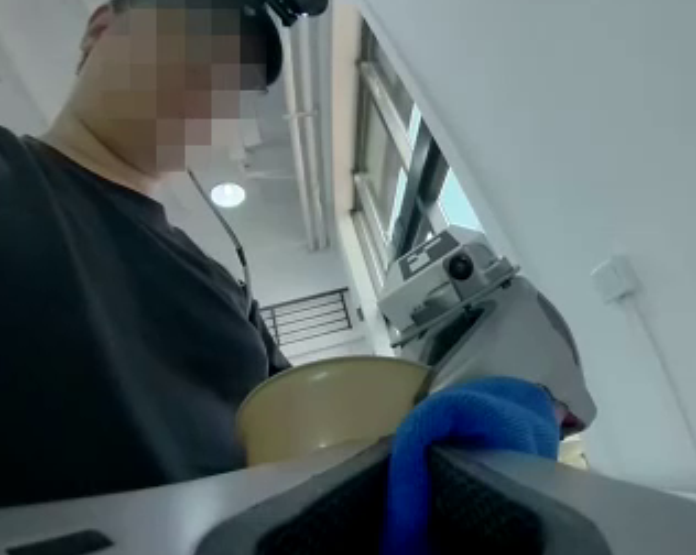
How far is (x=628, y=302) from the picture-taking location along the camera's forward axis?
0.561 metres

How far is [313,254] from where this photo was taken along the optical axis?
5536 mm

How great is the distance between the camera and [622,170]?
1.686 ft

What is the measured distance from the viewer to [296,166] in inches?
185.86

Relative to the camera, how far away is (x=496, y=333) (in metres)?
0.131

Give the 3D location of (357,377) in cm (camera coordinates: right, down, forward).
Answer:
(0.3, 3.4, 11.1)

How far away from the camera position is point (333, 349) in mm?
5118

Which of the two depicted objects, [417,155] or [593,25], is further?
[417,155]

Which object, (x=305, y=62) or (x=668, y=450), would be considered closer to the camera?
(x=668, y=450)

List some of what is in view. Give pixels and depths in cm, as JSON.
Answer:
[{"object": "cloth", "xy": [417, 536], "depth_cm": 8.5}, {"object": "bowl", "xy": [324, 401], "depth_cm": 11.0}]

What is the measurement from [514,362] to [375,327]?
4.686 m

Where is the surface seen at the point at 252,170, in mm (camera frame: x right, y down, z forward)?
(-1508, -1634, 5052)

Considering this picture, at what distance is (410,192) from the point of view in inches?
93.67

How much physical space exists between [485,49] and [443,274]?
1.005 metres

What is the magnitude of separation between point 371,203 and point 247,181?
7.867ft

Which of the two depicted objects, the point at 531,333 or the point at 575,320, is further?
the point at 575,320

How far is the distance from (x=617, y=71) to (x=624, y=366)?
659mm

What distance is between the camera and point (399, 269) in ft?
0.862
